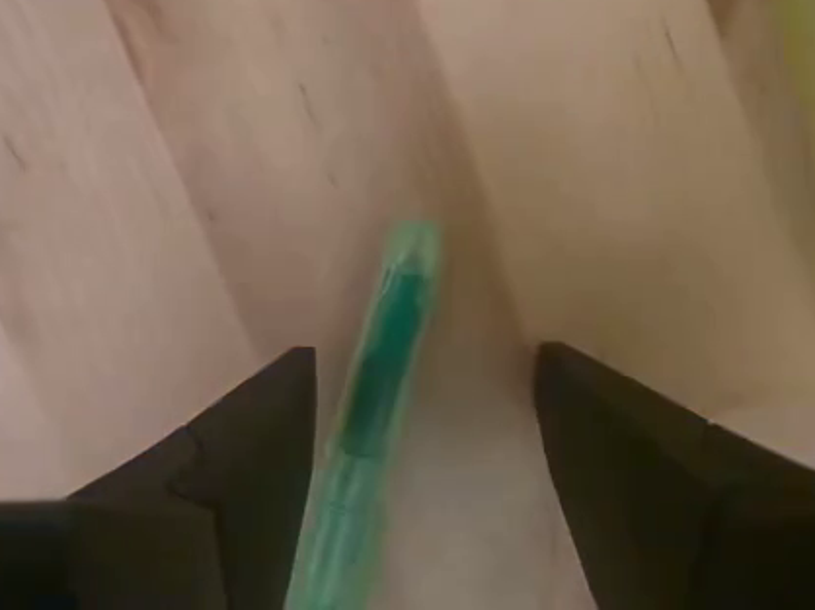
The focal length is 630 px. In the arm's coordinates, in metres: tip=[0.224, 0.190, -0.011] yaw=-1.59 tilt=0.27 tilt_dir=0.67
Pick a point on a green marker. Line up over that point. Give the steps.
Green marker: at (375, 398)
Spot straight below the gripper: (437, 360)
Offset right in the picture ≈ -0.012 m
Offset up in the picture ≈ -0.007 m
Picture right, in the arm's axes = (cos(yaw), sin(yaw)) = (cos(-1.59), sin(-1.59)) = (-0.019, -1.000)
Picture up, in the arm's axes = (-sin(yaw), cos(yaw)) = (1.000, -0.019)
Move = offset right × picture right + offset up × picture up = -0.012 × (-0.019, -1.000) + (-0.007) × (1.000, -0.019) = (-0.007, 0.012) m
Goal = tip + move = (0.224, 0.190) + (-0.007, 0.012) = (0.217, 0.202) m
Distance to move = √((-0.007)² + 0.012²) = 0.014 m
Lined up before moving (within 0.02 m)? 0.014 < 0.02, so yes
